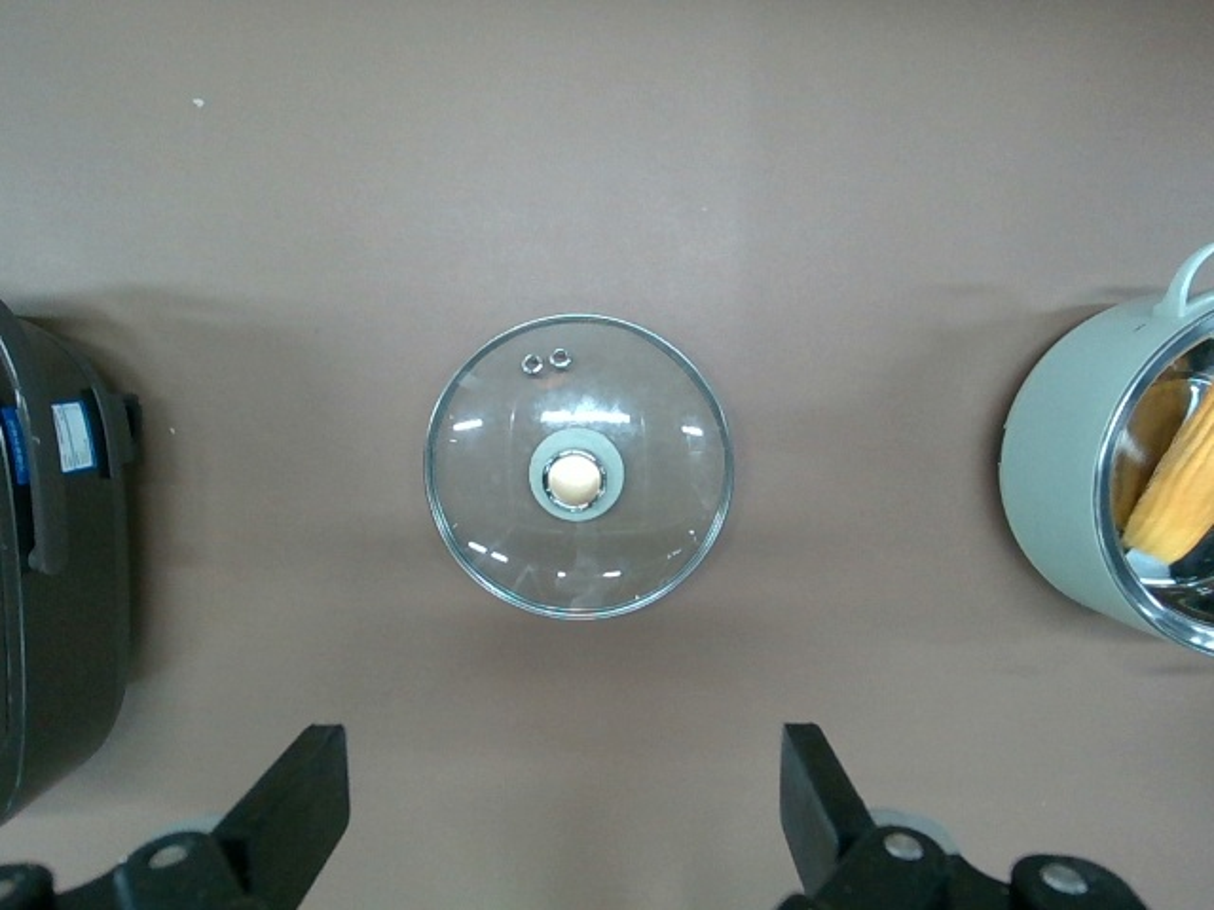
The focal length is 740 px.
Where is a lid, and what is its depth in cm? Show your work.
Position in the image: (579, 454)
Opposite edges: (425, 466), (731, 466)
Apparent span = 731 - 425 = 306 px
Physical span ≈ 23.8 cm
Depth = focal length · physical span / apparent span = 740 · 23.8 / 306 = 57.6 cm
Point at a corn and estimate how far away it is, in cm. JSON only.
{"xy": [1169, 522], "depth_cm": 52.6}
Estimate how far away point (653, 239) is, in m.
0.553
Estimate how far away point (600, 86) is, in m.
0.538
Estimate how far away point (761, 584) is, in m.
0.589
